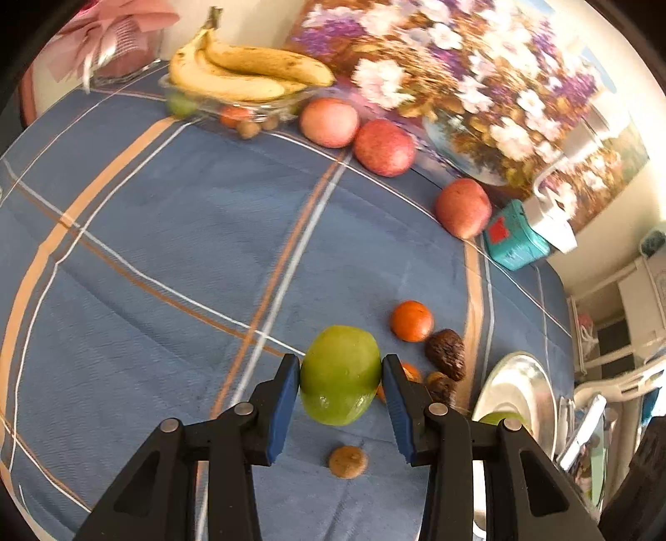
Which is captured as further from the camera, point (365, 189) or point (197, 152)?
point (365, 189)

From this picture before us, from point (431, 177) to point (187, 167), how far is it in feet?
1.089

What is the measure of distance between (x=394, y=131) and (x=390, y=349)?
0.817 feet

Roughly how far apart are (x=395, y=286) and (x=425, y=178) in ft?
0.718

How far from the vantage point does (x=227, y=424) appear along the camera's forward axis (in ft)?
0.217

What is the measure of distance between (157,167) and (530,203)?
1.514 feet

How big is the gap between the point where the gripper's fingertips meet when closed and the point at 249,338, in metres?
0.075

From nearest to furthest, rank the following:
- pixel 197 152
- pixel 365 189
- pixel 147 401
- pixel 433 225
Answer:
1. pixel 147 401
2. pixel 197 152
3. pixel 365 189
4. pixel 433 225

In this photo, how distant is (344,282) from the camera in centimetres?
22.0

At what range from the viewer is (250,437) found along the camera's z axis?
0.215 feet

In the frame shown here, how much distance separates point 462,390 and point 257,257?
0.234 m

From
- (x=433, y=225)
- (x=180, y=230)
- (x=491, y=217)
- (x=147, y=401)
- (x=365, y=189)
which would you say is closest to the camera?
(x=147, y=401)

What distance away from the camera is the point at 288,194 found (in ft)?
0.761

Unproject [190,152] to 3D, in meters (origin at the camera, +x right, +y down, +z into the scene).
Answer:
(-0.156, -0.149, 0.208)

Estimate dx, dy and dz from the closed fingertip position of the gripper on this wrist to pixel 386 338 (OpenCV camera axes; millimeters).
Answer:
(43, 5, 85)

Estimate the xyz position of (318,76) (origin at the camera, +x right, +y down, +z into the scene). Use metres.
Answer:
(-0.020, -0.234, 0.204)

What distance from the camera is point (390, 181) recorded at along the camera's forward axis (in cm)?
30.3

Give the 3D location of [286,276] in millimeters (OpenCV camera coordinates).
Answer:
(-41, -13, 202)

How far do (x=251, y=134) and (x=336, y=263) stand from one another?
0.586 feet

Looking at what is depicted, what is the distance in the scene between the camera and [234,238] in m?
0.196

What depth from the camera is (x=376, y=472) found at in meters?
0.167

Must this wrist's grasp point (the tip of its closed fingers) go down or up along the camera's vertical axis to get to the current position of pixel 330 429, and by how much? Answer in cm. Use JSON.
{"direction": "down", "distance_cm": 6.6}

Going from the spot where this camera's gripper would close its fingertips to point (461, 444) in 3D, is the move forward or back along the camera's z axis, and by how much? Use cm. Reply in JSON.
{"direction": "back", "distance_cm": 7.4}

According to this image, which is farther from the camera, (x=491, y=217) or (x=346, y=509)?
(x=491, y=217)

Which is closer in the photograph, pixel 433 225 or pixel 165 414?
pixel 165 414

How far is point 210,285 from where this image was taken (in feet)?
0.575

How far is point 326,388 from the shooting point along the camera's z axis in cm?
10.3
